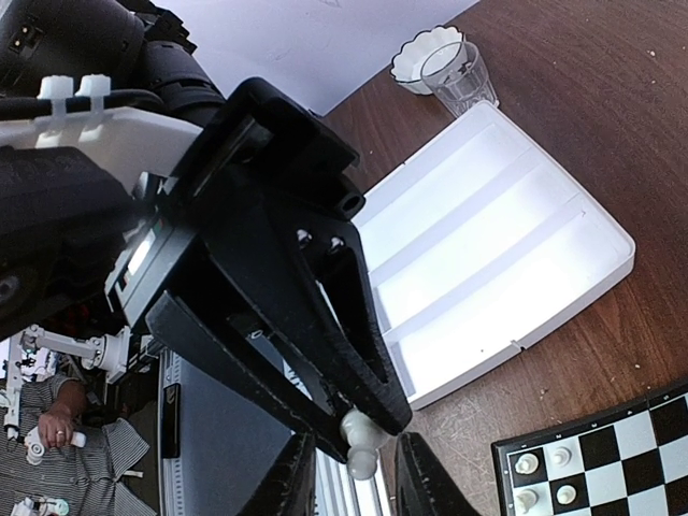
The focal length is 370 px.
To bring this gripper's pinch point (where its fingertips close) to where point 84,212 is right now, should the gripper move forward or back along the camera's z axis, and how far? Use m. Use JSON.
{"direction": "back", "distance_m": 0.037}

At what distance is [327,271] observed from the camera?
0.132 meters

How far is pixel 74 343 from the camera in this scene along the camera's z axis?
0.815 metres

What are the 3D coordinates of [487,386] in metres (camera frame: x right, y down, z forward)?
(0.132, 0.125, 0.318)

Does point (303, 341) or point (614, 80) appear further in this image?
point (614, 80)

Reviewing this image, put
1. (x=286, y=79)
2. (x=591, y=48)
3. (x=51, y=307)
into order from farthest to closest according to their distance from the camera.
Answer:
1. (x=286, y=79)
2. (x=591, y=48)
3. (x=51, y=307)

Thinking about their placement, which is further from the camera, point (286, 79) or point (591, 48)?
point (286, 79)

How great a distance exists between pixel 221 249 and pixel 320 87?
736mm

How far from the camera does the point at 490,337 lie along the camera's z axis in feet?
1.091

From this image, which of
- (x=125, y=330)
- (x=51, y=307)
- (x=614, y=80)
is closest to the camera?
(x=51, y=307)

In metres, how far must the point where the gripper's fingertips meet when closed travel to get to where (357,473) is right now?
0.009

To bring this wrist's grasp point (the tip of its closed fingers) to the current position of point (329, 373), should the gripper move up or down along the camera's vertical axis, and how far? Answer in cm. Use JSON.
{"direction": "up", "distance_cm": 2.3}

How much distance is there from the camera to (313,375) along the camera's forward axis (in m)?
0.123

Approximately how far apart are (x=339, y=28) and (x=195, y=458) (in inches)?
34.10

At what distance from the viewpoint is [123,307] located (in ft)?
0.364

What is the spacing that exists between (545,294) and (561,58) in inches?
13.17

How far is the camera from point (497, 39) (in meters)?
0.486

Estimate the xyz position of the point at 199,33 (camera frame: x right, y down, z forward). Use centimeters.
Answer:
(-28.9, -42.8, 57.4)

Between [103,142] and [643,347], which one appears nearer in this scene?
[103,142]

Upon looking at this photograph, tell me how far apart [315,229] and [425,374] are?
0.955 feet

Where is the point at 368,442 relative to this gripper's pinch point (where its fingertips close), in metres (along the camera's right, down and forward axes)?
(0.004, -0.001, 0.004)

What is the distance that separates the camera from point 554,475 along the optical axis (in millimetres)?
229

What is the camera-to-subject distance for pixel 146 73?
131 millimetres

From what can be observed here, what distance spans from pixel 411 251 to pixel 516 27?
415 millimetres

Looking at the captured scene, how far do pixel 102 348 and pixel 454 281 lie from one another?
0.987m

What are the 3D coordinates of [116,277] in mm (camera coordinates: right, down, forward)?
(-85, 8, 115)

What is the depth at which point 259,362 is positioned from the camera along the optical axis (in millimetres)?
105
